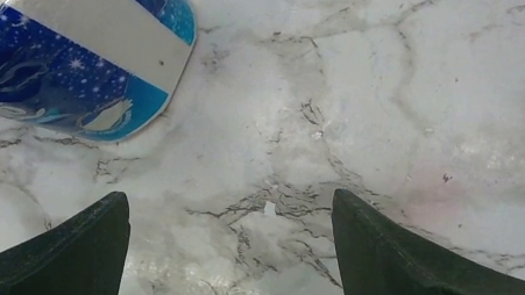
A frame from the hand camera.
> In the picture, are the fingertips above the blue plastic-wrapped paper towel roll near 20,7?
No.
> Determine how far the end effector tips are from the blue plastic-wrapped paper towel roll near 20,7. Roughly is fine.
94 millimeters.
